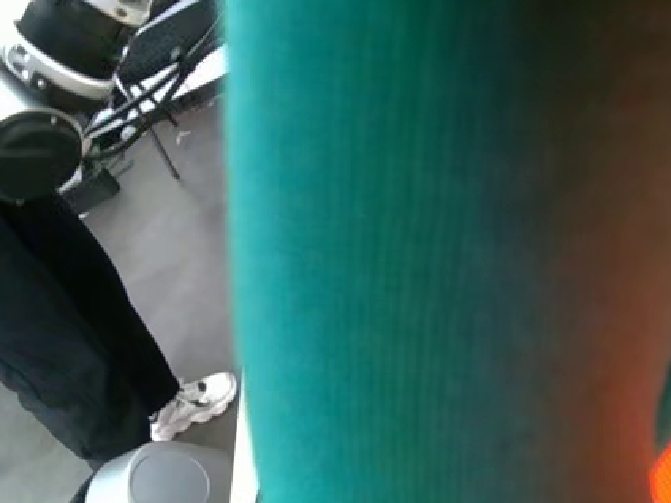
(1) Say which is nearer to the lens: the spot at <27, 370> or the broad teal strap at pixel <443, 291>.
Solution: The broad teal strap at pixel <443, 291>, I think.
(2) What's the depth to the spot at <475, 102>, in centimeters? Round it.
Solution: 5 centimeters.
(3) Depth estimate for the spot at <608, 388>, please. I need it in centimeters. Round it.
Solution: It's 6 centimeters away.
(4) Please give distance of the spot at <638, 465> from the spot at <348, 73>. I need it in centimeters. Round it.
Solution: Roughly 5 centimeters.
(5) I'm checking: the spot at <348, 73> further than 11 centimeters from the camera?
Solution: no
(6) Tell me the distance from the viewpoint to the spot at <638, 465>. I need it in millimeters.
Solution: 65 millimeters.
